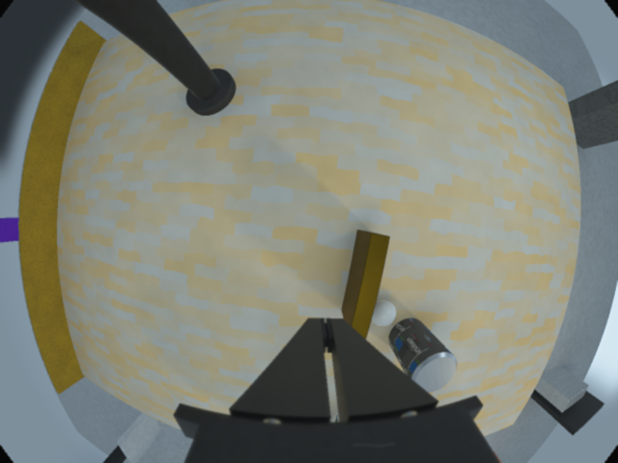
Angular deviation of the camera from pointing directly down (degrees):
4°
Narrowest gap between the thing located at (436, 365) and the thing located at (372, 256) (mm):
71 mm
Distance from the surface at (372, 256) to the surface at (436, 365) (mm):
162 mm
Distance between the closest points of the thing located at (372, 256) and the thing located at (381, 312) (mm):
19 mm
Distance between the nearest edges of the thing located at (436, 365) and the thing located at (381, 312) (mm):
20 mm
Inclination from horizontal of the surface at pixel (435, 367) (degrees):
0°
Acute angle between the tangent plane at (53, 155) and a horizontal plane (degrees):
90°
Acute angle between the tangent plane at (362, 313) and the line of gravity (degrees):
90°
